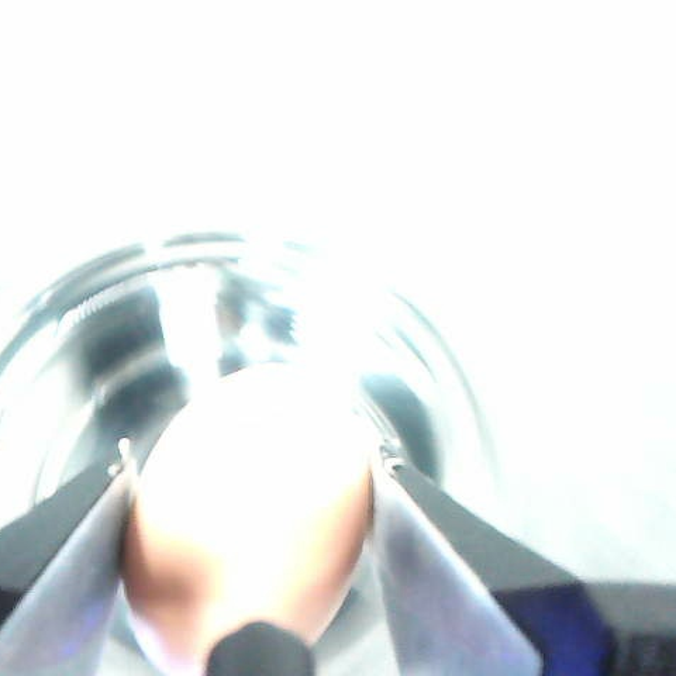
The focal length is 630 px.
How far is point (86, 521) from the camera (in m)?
0.101
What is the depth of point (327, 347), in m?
0.353
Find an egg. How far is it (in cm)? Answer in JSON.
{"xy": [248, 520], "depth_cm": 10.5}
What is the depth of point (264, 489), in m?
0.108
